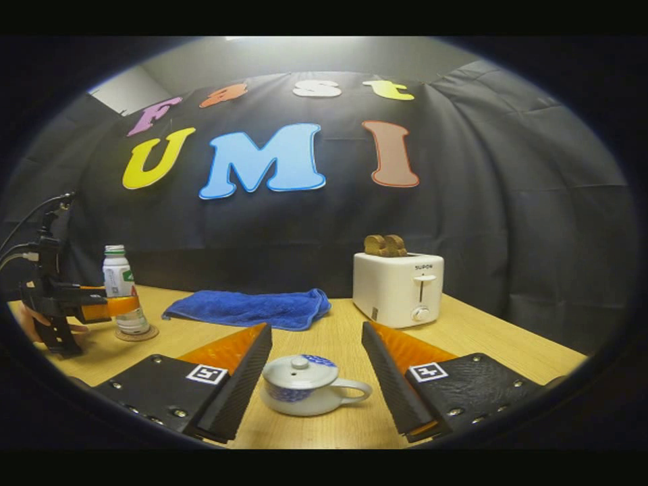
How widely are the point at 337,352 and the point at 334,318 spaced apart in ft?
0.50

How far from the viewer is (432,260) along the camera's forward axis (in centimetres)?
33.9

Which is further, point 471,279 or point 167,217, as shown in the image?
point 167,217

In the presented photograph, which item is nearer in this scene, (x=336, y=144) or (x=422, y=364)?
(x=422, y=364)

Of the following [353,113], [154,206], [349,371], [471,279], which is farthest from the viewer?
[353,113]

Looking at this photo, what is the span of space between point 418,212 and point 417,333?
407mm

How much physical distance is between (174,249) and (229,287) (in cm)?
23.8

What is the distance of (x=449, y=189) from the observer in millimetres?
575

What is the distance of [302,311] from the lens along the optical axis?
1.389 ft

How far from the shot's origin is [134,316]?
0.24m

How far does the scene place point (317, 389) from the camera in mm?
133

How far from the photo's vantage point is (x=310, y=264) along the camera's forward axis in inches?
23.01

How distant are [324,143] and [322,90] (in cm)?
39.2

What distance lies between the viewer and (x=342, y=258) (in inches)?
23.11

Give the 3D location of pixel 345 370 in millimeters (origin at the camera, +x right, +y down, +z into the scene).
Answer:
(34, 189, 236)

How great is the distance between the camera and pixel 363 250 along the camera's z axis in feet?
1.93

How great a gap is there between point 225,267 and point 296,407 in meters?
0.53

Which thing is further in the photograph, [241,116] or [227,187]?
[241,116]

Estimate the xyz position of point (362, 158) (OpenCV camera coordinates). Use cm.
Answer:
(11.9, -28.4, 59.1)

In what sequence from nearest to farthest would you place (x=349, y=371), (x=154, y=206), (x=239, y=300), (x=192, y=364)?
(x=192, y=364) < (x=349, y=371) < (x=239, y=300) < (x=154, y=206)

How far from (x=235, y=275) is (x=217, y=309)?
19.2 cm

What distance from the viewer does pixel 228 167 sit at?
0.58 metres

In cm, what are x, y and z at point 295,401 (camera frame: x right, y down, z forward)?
(-1.9, 14.9, 13.1)
